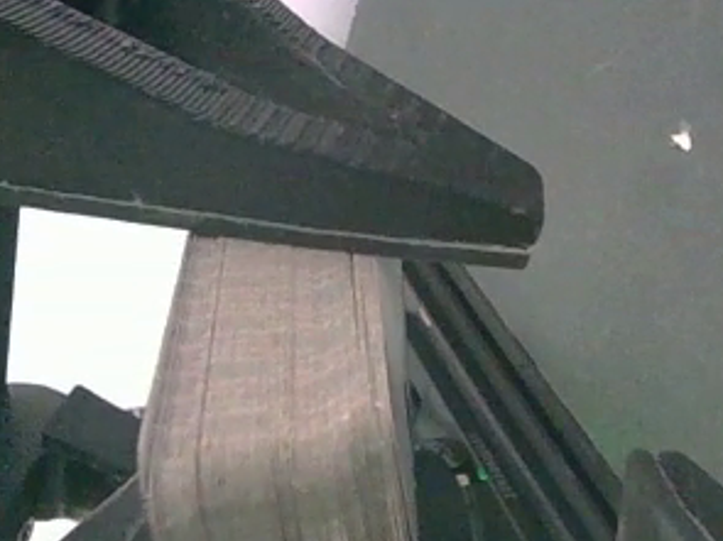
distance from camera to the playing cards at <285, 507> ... 2.9 inches
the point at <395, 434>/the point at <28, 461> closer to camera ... The point at <395, 434>
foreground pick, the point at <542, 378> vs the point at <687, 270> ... The point at <687, 270>
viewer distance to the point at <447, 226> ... 3.7 inches
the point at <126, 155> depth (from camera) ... 3.3 inches
